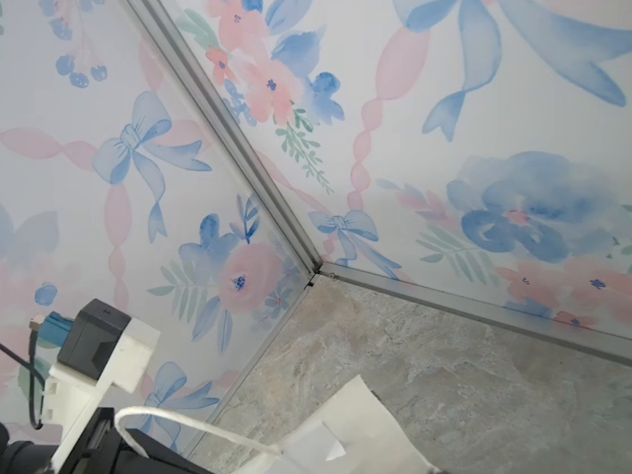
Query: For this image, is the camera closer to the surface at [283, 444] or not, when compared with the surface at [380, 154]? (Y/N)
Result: Y.
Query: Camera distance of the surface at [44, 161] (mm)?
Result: 462 mm.
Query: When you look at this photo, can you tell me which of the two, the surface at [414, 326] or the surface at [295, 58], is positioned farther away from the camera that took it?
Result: The surface at [414, 326].
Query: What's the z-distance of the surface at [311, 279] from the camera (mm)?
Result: 784 mm.
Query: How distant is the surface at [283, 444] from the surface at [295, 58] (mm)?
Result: 399 mm.
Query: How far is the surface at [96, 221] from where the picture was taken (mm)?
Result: 514 mm.
